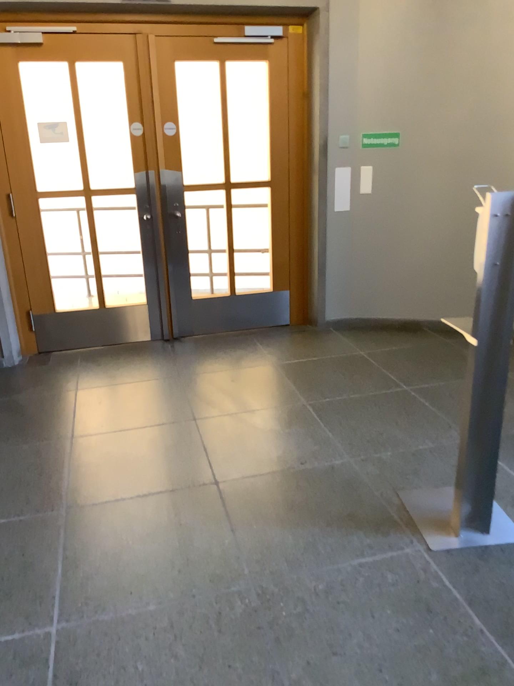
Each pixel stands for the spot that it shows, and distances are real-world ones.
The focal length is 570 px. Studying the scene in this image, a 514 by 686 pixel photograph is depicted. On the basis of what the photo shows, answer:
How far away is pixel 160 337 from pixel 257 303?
856mm

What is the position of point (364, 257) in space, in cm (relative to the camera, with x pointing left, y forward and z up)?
(-90, 470, 65)

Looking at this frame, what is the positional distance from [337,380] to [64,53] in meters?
2.89

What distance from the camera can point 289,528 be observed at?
237 centimetres

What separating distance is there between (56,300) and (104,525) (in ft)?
8.03

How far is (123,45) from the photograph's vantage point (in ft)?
12.9

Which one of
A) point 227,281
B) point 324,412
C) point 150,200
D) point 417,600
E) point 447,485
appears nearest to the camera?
point 417,600

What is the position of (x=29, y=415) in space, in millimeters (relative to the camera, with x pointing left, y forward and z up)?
(1367, 3424, -482)

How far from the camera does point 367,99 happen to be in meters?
4.30

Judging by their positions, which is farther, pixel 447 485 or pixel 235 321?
pixel 235 321

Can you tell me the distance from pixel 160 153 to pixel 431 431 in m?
2.72

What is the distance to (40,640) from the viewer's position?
73.0 inches

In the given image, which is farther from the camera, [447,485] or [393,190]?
[393,190]

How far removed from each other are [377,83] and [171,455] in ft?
10.3

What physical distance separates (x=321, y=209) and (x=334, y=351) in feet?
3.88

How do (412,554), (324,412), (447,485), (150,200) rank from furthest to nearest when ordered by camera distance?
(150,200)
(324,412)
(447,485)
(412,554)

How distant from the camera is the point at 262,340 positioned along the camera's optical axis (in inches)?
179

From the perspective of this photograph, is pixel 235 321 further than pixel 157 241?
Yes

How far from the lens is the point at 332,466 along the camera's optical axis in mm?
2811

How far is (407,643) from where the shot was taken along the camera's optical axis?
1.82m

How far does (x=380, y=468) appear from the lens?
277 cm

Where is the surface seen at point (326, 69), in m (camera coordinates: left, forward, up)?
(-0.53, 4.25, 1.99)

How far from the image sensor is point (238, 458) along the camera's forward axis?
2908mm
